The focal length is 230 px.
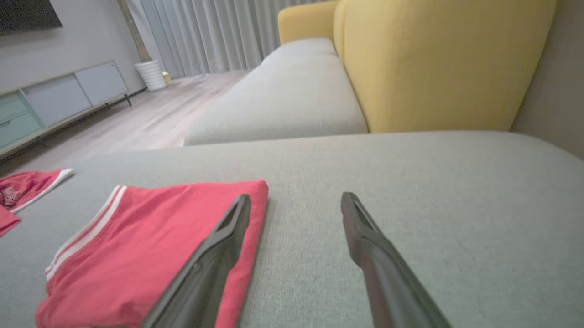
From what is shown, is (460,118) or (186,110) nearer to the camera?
(460,118)

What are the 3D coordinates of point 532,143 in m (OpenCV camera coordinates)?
(0.421, -0.069, 0.374)

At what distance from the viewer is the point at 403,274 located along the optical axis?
2.65 inches

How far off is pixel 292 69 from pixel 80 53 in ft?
9.019

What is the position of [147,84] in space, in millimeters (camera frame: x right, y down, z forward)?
(-2031, -1378, 3103)

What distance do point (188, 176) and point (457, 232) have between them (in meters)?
0.383

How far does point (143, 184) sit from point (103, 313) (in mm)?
242

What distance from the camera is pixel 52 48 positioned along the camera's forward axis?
6.730 feet

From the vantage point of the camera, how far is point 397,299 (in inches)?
2.43

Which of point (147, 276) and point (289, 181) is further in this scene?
point (289, 181)

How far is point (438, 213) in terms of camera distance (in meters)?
0.251

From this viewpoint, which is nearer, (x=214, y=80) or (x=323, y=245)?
(x=323, y=245)

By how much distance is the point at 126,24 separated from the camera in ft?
9.309

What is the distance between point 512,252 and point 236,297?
262 mm

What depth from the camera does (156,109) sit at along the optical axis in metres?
2.311

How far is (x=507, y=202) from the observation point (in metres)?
0.253

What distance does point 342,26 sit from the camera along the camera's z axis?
1412 millimetres

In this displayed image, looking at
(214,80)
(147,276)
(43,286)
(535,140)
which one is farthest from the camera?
(214,80)

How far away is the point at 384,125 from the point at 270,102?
0.354 metres

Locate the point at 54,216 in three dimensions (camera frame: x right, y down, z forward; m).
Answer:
(-0.389, 0.056, 0.351)

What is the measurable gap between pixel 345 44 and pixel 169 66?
357.1cm

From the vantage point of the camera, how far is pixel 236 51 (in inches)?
136.92

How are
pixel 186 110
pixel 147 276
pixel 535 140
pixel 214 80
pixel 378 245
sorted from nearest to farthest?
1. pixel 378 245
2. pixel 147 276
3. pixel 535 140
4. pixel 186 110
5. pixel 214 80
